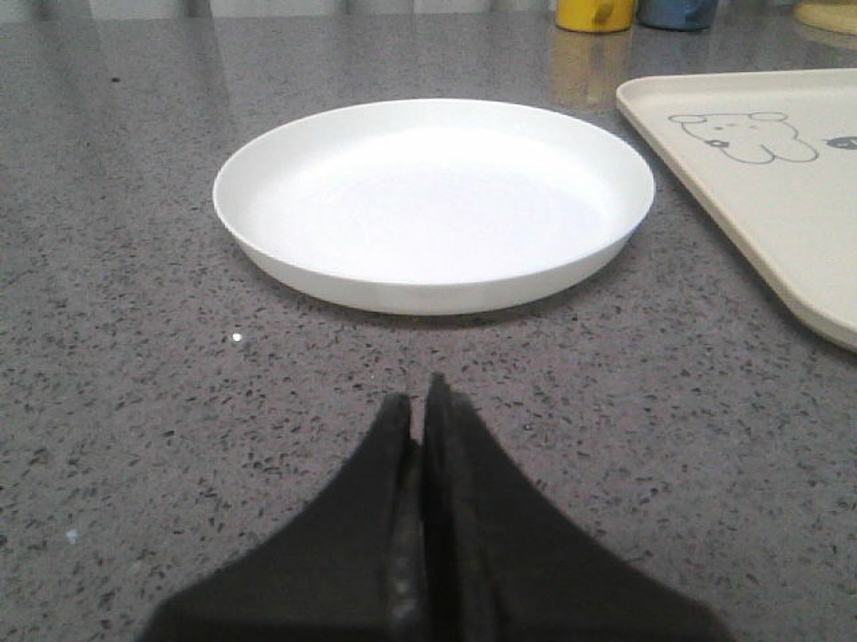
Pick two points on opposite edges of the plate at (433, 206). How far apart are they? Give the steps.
Actual size ≈ 17.0 cm
Edges: (216, 207), (648, 207)
Size in the image = 648 - 216 = 432 px
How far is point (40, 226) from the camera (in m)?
0.291
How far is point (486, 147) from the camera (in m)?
0.355
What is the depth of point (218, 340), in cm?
22.1
